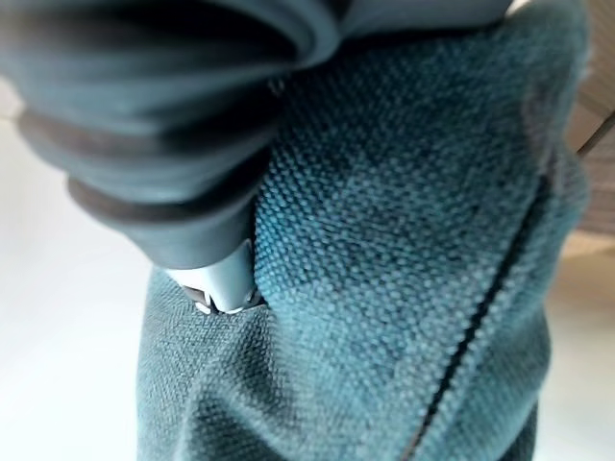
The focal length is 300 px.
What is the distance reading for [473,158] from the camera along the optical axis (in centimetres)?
7.2

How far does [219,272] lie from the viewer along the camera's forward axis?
0.252ft

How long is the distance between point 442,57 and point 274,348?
0.274ft

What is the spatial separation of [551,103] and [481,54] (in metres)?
0.020

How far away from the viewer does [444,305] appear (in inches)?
2.98

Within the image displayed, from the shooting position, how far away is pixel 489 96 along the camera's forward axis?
7.0 centimetres

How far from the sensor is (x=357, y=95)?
0.073 m

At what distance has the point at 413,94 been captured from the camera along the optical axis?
7.2 cm

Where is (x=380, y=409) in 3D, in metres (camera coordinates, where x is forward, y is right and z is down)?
(0.083, 0.024, 0.045)

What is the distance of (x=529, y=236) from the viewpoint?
0.226 ft

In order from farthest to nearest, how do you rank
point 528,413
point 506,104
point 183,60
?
point 528,413 → point 506,104 → point 183,60

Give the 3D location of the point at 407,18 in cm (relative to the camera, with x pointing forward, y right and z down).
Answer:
(6.1, 2.3, -4.5)

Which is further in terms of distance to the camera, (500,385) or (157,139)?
(500,385)

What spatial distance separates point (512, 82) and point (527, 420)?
3.94 inches

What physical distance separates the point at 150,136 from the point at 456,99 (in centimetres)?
6.8

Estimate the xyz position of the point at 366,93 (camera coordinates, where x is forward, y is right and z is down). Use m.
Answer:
(0.073, 0.017, -0.036)

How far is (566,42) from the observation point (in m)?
0.071

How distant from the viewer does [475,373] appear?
7.7 centimetres

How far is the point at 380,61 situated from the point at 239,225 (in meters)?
0.050

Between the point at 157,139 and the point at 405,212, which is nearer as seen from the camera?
the point at 157,139

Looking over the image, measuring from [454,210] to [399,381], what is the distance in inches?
1.81

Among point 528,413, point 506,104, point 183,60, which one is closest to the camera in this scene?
point 183,60

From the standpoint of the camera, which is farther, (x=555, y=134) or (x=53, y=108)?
(x=555, y=134)
